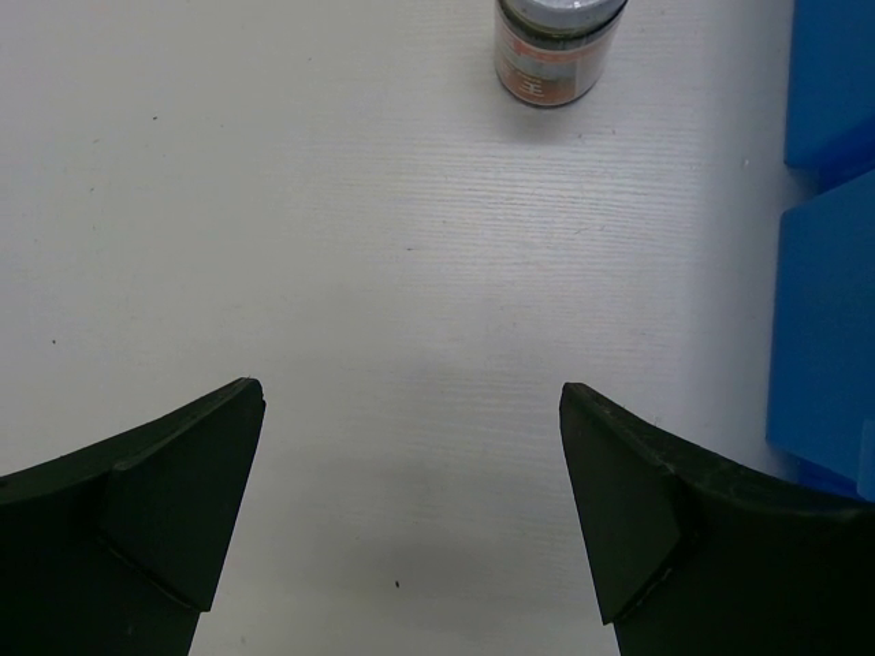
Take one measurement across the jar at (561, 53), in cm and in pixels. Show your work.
True size ≈ 5.5 cm
Endpoints: (495, 53), (606, 53)
Apparent size = 606 − 495 = 111 px
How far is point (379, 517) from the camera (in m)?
0.32
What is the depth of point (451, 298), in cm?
31.6
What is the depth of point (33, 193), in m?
0.35
